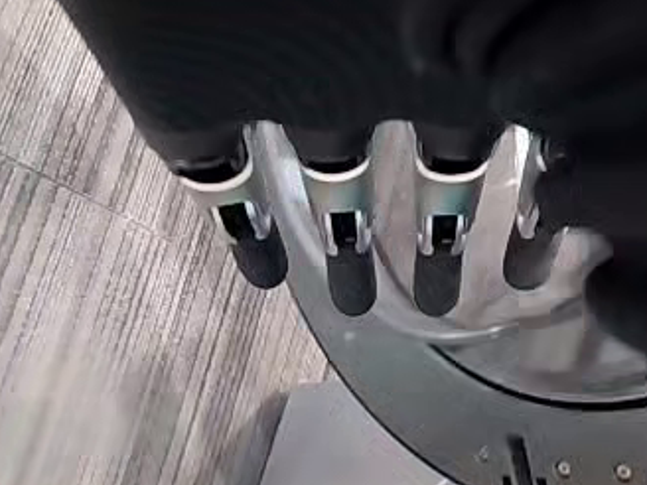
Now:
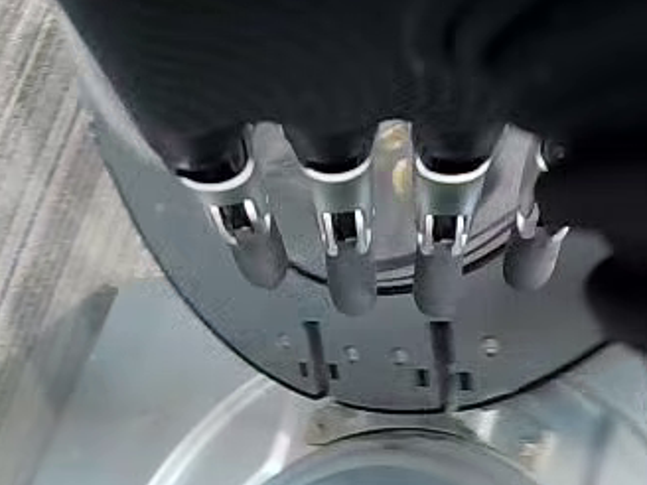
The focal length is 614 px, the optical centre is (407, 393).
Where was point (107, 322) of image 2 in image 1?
[280, 426]
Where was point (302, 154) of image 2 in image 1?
on the gripper
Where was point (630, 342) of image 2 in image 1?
on the gripper
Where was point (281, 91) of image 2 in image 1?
on the gripper
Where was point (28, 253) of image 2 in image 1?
[212, 373]
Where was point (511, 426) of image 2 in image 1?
out of view
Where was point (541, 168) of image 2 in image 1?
on the gripper
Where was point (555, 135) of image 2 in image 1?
on the gripper
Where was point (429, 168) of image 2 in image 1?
on the gripper
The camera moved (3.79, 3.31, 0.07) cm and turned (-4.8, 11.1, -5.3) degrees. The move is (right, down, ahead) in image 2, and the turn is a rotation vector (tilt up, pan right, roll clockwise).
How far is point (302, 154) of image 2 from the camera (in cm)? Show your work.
Same point in image 1: it moves with the camera, so can't triangulate
Estimated depth ≈ 11.5 cm
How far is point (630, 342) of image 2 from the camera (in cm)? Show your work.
Same point in image 1: it moves with the camera, so can't triangulate
Estimated depth ≈ 7.3 cm
